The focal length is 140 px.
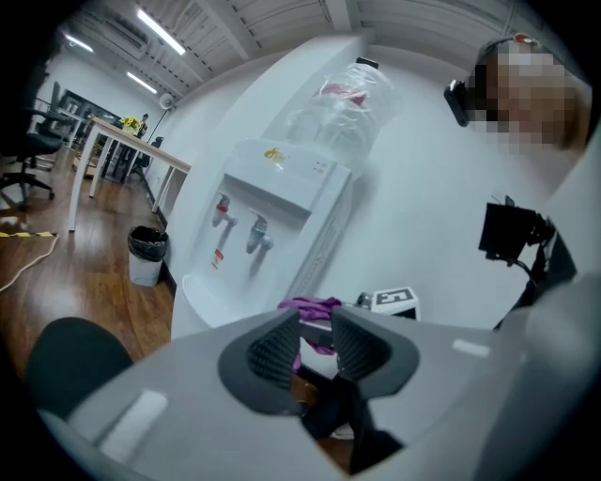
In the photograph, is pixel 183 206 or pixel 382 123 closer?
pixel 382 123

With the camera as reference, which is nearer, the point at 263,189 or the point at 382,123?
the point at 263,189

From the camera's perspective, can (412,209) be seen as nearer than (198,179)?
Yes

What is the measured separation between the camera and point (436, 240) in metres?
0.47

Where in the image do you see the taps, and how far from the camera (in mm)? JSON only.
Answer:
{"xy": [254, 237], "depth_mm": 221}

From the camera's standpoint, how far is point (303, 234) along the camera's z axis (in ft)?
0.71

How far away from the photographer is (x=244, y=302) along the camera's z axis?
0.27 m

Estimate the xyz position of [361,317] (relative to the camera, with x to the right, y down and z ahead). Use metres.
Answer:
(0.037, 0.053, 0.085)

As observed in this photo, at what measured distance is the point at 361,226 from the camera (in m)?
0.57

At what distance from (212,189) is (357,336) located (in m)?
0.38

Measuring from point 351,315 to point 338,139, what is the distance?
347 mm

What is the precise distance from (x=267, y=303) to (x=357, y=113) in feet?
1.51

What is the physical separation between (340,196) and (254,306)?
0.26 meters

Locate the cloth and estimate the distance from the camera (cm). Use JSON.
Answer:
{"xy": [313, 305], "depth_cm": 19.8}

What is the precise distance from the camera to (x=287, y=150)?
238 millimetres

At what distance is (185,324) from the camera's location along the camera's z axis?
288mm

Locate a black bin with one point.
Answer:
(147, 246)

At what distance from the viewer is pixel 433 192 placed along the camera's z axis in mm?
491

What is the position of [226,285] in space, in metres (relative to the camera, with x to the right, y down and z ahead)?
(-0.178, 0.106, 0.287)

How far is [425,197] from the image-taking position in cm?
50.1
